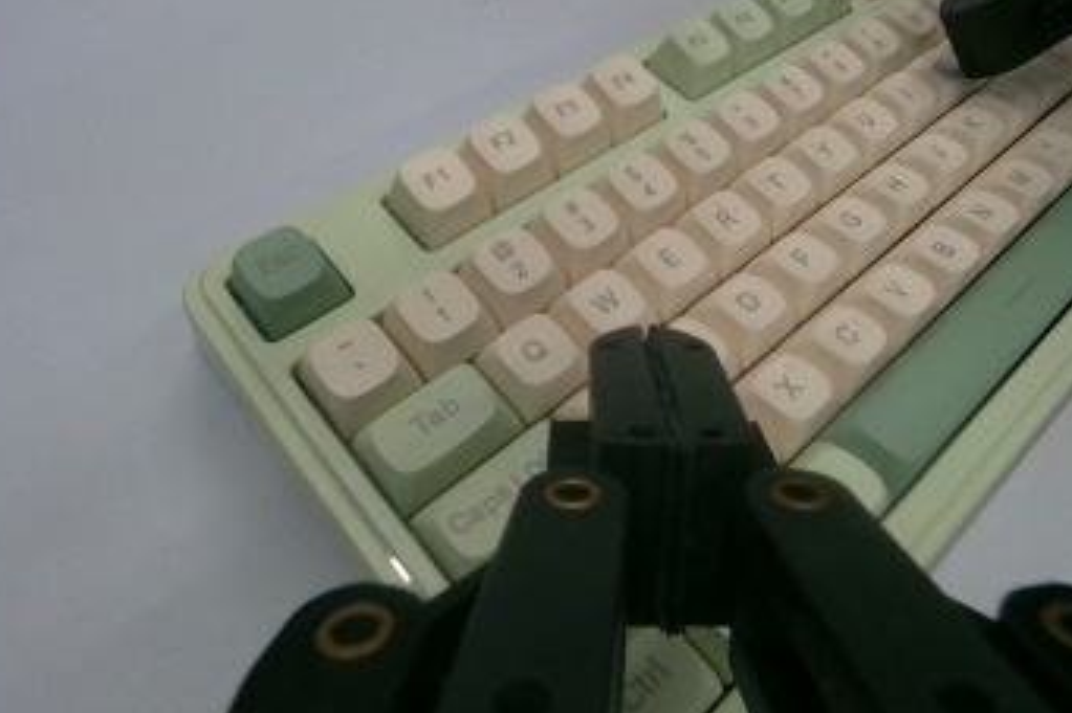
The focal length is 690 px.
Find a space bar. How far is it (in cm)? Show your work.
Pixel: (903, 416)
Edges: (949, 309), (1009, 369)
Span in the image = √((1009 - 949)² + (369 - 309)²) = 85 px
Actual span ≈ 1.7 cm
Distance from the camera = focal length × actual span / span in the image = 690 × 1.7 / 85 = 13.8 cm
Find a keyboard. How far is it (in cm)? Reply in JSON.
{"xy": [903, 227], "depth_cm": 16.4}
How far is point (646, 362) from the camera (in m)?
0.09
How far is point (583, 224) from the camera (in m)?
0.15
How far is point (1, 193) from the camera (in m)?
0.20
